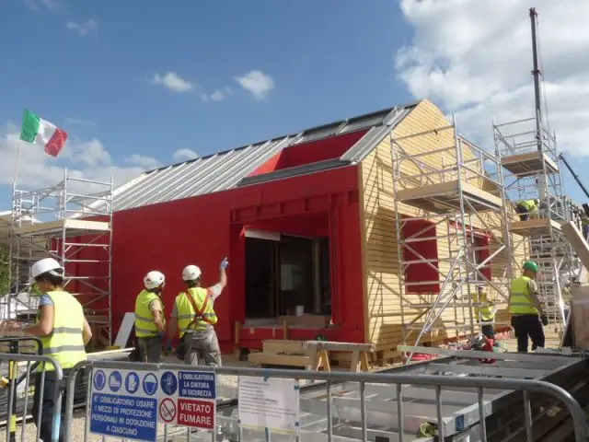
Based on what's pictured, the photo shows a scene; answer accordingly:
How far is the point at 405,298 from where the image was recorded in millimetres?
12367

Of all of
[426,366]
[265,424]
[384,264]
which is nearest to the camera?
[265,424]

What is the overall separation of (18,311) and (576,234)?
58.3ft

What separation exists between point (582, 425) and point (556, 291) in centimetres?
1365

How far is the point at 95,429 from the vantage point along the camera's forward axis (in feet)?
12.3

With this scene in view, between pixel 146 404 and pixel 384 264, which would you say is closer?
pixel 146 404

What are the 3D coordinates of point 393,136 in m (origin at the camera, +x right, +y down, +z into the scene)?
(2.56, -2.18, 13.66)

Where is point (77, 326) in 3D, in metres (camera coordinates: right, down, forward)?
(-2.01, 0.98, 4.90)

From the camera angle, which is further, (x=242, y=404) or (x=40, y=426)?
(x=40, y=426)

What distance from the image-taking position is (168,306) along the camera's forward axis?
47.9 feet

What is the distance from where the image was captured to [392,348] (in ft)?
38.2

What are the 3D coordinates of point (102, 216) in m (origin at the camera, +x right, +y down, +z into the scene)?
(-6.15, -0.13, 16.92)

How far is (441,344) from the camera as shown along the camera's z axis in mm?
13203

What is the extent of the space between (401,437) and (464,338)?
11933 mm

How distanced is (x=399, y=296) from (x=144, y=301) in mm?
6641

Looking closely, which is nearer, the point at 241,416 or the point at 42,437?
the point at 241,416

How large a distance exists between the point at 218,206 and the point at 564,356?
9.32 m

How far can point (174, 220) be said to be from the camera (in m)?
14.8

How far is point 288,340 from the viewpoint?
1147 cm

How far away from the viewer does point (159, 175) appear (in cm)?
2158

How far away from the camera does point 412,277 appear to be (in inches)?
529

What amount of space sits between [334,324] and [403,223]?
2952 mm

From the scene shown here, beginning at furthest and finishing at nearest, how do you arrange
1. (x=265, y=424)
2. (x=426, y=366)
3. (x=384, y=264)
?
(x=384, y=264)
(x=426, y=366)
(x=265, y=424)
